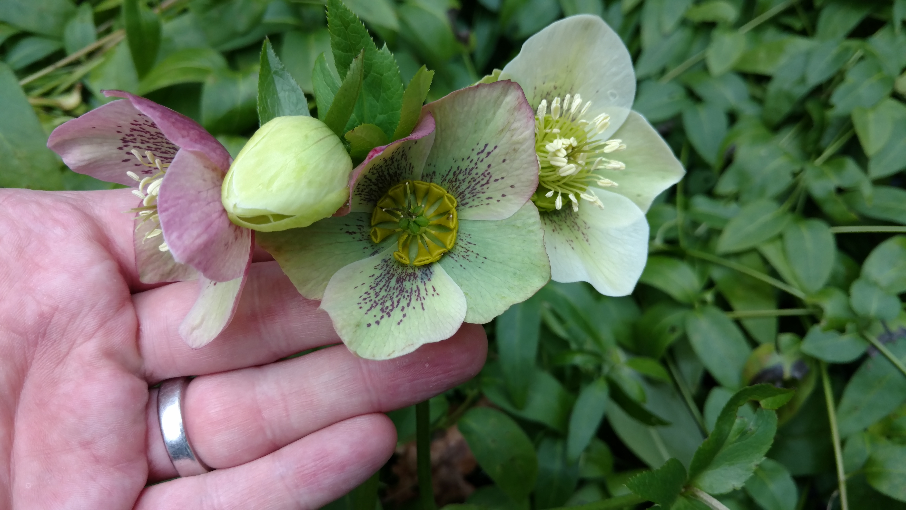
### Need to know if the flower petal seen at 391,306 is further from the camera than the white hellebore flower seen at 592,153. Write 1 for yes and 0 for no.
0

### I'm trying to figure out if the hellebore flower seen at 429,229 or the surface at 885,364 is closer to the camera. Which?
The hellebore flower seen at 429,229.

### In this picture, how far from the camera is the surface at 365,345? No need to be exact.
13 cm.

